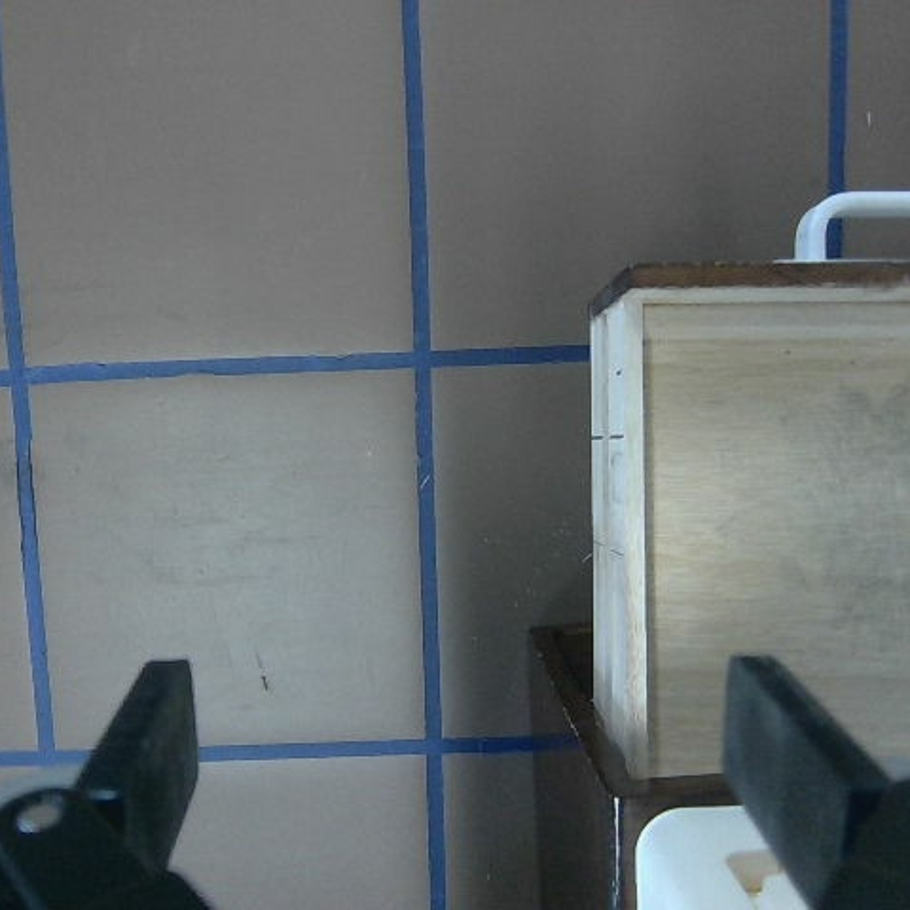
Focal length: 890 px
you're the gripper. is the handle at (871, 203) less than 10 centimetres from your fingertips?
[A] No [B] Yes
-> [A] No
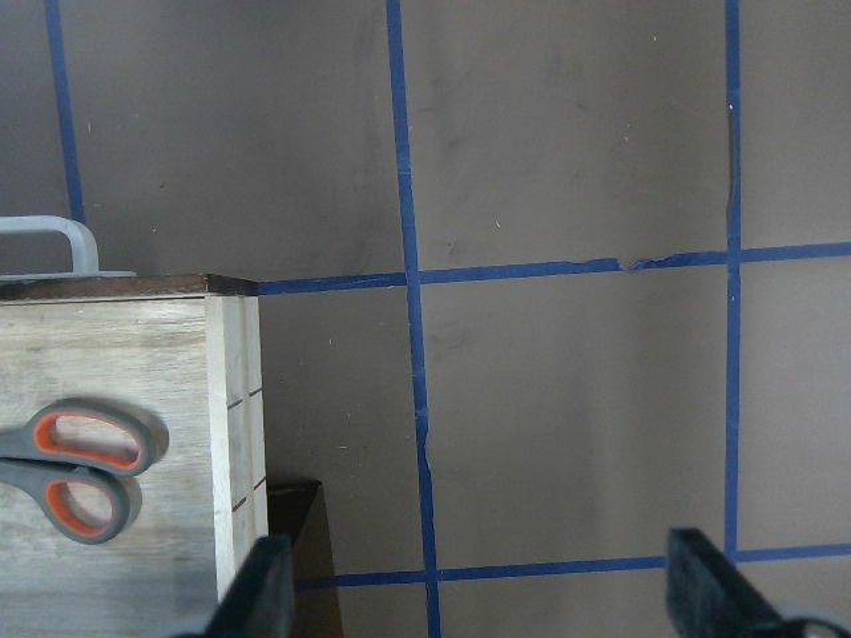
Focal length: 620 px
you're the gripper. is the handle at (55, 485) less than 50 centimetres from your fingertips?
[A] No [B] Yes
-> [B] Yes
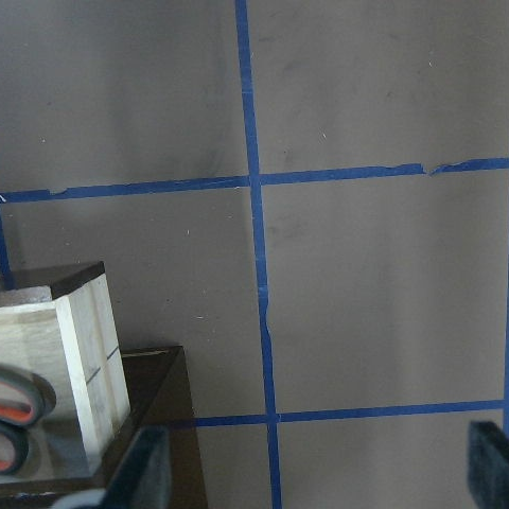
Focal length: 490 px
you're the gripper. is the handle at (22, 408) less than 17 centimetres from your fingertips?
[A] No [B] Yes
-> [A] No
